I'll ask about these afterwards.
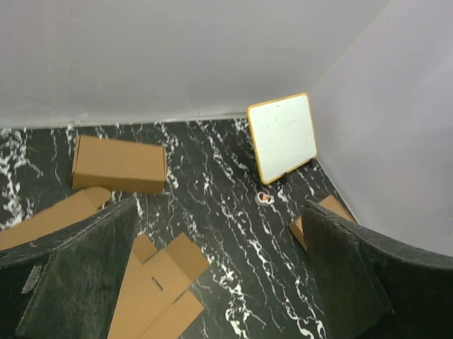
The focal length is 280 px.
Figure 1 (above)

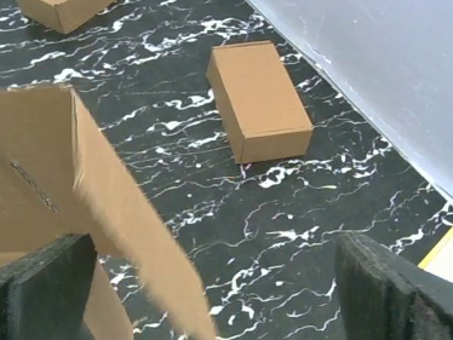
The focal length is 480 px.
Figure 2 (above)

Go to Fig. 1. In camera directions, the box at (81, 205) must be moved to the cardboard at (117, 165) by 2 inches right, 3 inches up and 1 inch forward.
